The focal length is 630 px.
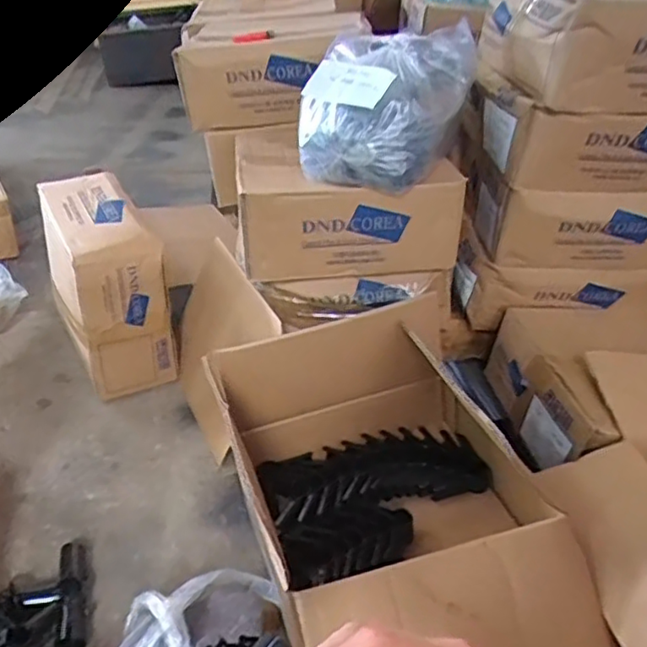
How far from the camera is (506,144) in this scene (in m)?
0.952

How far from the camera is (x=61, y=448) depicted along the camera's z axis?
1.024m

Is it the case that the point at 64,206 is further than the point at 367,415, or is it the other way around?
the point at 64,206

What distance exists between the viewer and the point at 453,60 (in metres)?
0.930

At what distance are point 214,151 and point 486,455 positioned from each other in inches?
28.50

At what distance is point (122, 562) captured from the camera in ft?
2.776

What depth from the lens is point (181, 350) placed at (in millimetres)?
1162

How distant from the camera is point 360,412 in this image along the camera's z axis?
0.917 meters

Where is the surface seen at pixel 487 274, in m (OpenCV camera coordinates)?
(0.264, -0.080, 1.013)

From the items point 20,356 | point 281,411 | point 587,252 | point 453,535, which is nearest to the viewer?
point 453,535

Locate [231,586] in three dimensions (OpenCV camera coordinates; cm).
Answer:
(-10.7, 30.8, 73.6)

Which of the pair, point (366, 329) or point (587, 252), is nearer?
point (366, 329)

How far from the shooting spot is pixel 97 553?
33.62 inches

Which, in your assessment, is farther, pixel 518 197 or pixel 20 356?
pixel 20 356

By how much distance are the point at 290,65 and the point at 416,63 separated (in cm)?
27.6

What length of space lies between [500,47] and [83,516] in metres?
0.966

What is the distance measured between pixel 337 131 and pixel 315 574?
0.567 meters

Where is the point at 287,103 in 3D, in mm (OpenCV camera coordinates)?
(-63, -385, 1101)

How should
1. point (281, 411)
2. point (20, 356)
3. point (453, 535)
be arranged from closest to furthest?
point (453, 535) < point (281, 411) < point (20, 356)

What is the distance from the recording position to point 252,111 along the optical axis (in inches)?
44.15

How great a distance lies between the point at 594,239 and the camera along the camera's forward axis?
38.60 inches

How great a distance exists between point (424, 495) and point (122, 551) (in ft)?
1.373

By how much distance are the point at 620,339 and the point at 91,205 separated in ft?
3.067
